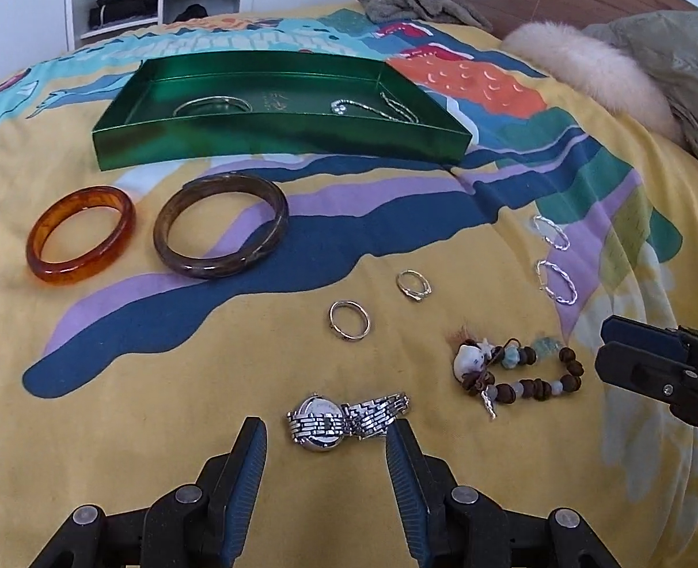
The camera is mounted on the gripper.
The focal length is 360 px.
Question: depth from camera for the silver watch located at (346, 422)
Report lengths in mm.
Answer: 130 mm.

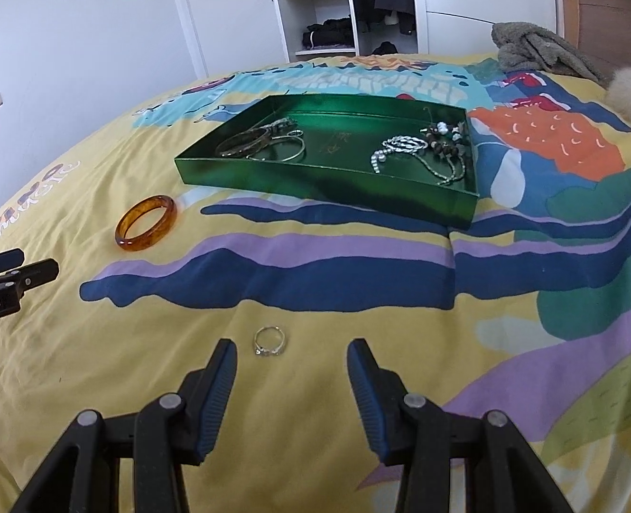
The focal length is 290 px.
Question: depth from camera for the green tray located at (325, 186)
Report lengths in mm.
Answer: 235 mm.

